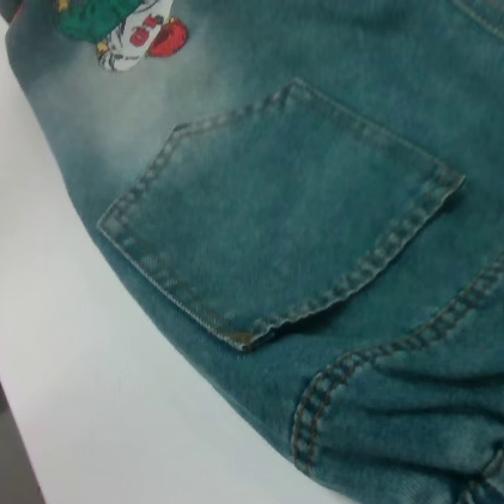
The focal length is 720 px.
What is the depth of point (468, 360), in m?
0.248
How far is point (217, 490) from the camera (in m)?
0.276
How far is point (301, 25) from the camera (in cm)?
37.7
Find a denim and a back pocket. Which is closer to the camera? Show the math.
Denim: at (427, 228), depth ≈ 28.8 cm
Back pocket: at (271, 208), depth ≈ 32.1 cm
Depths: 28.8 < 32.1
Answer: denim
